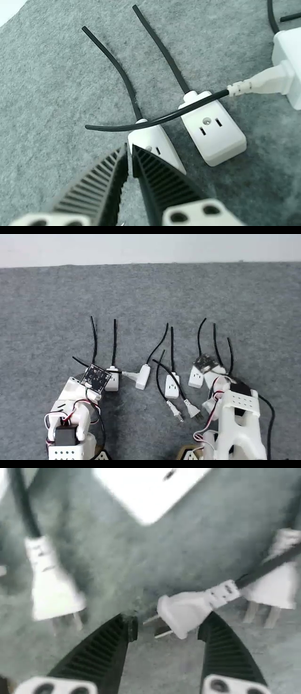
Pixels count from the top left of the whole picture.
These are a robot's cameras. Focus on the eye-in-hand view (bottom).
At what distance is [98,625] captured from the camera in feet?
0.406

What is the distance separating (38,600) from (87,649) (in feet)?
0.111

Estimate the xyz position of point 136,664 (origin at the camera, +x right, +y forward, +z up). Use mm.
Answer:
(-12, 135, -53)

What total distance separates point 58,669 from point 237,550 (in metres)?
0.102

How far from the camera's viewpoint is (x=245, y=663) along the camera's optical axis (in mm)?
86

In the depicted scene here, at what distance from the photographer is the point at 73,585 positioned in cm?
10.7

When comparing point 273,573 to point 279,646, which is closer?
point 273,573

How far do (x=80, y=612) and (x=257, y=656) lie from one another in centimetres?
11.6

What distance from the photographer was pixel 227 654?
92mm

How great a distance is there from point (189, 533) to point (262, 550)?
0.138 feet

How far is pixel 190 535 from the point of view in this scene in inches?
4.38

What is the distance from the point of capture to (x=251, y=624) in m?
0.132

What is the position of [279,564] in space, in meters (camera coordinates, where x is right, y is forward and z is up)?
(0.062, 0.106, 0.008)

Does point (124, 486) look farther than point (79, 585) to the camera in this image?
No

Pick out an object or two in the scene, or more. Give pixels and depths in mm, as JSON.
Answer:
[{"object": "loose two-prong plug", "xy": [185, 609], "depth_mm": 107}]

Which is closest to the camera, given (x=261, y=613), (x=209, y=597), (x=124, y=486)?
(x=124, y=486)

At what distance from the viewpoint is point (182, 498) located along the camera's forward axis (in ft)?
0.346

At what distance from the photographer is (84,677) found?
7.9 cm
